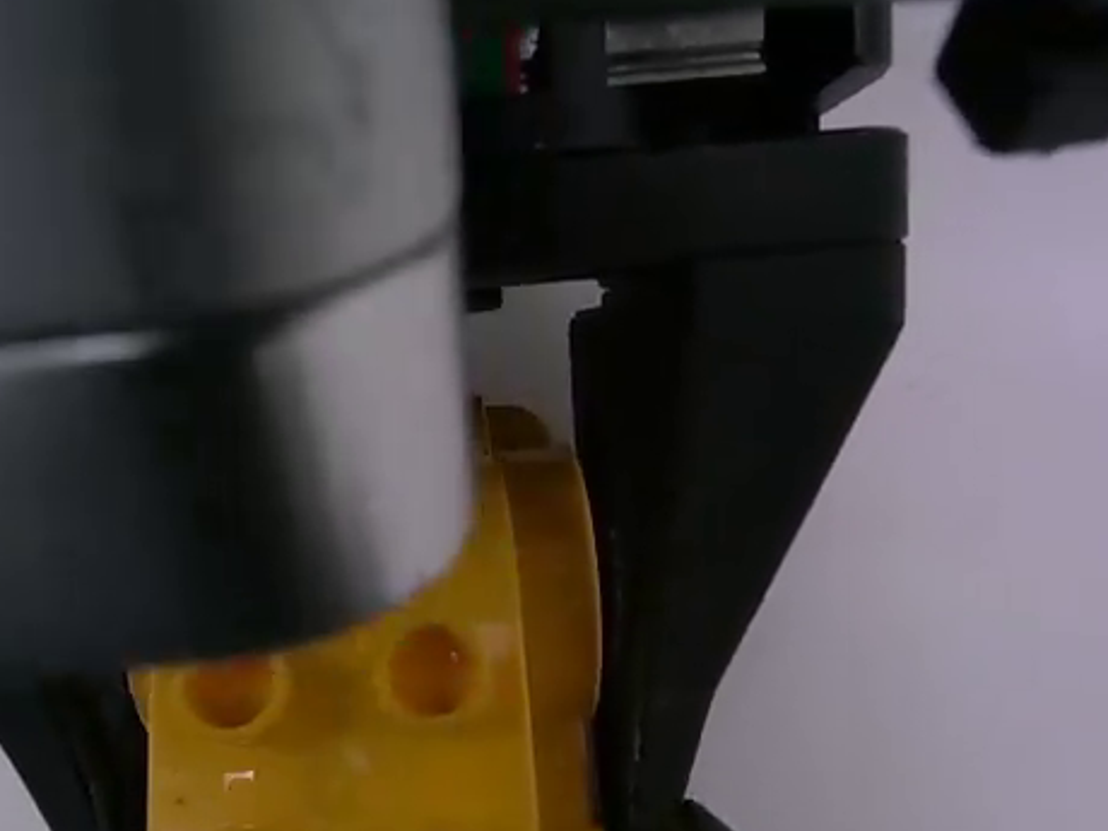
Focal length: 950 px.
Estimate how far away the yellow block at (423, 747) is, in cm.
9.1
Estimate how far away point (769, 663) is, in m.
0.137
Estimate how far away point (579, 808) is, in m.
0.093
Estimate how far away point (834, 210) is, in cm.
6.9
